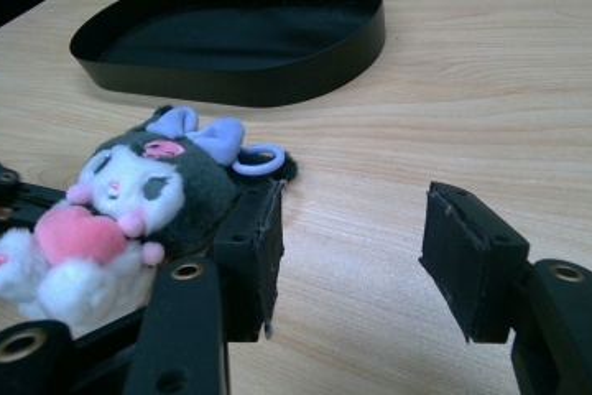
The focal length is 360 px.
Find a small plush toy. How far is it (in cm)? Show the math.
Position in the image: (165, 176)
Edges: (21, 310), (241, 124)
Size in pixels = sqrt((241 - 21)^2 + (310 - 124)^2) = 288 px
Physical size ≈ 12.1 cm
Depth = focal length * physical size / size in pixels = 360 * 12.1 / 288 = 15.1 cm
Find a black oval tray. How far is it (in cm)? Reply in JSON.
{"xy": [252, 53], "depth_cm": 29.7}
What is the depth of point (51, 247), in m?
0.13
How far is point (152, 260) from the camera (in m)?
0.15
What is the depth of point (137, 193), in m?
0.15
